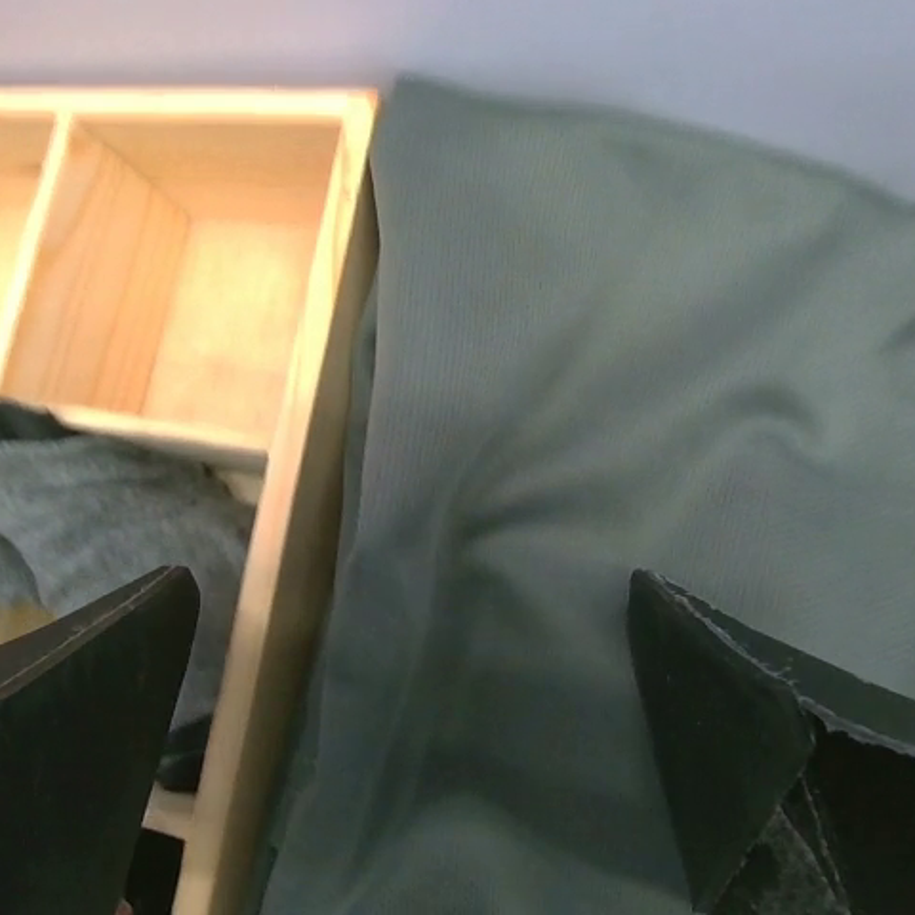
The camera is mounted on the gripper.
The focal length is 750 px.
For alignment with the cloth @ 63,515, would you move the gripper left or right?
The cloth @ 63,515 lies to the gripper's left.
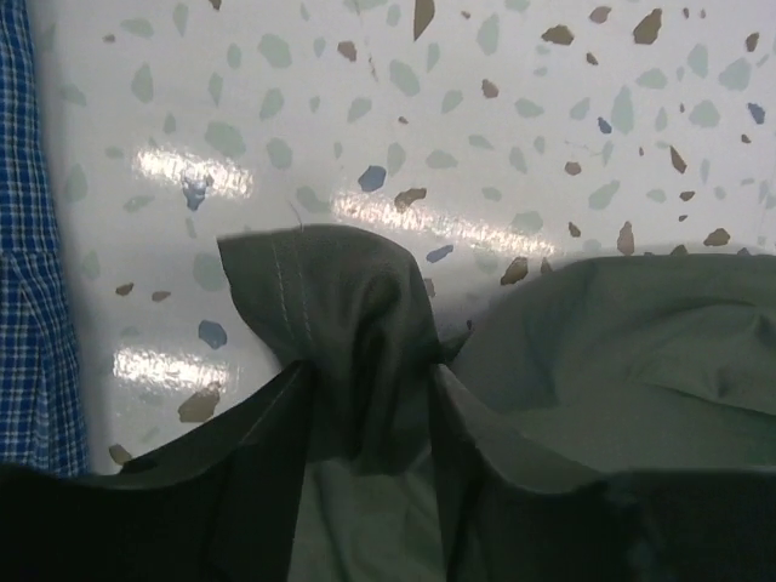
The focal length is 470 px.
For alignment with the cloth @ 41,417, would you move the gripper left or right?
The cloth @ 41,417 lies to the gripper's left.
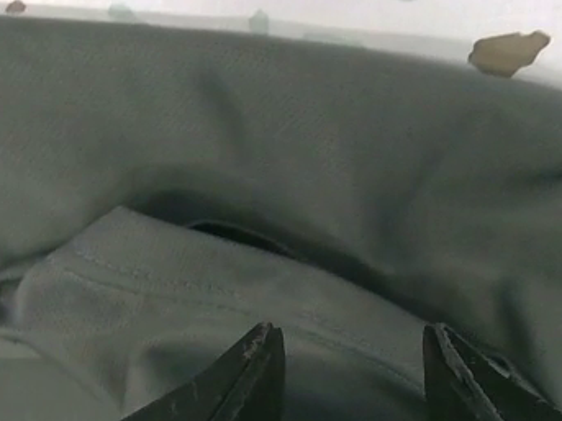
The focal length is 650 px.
For alignment with the grey cloth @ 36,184, would you move the gripper left or right?
The grey cloth lies to the gripper's left.
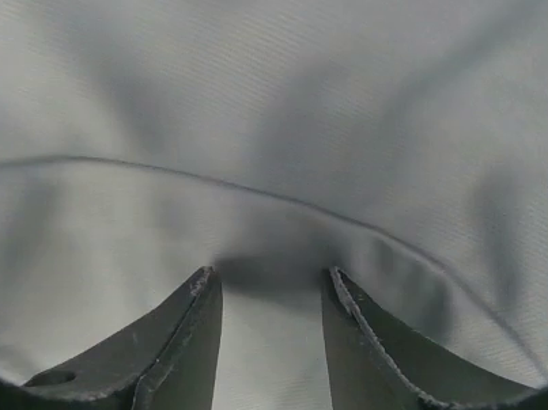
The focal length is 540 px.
For alignment with the grey cloth @ 105,87, would you move the gripper left or right?
The grey cloth @ 105,87 lies to the gripper's left.
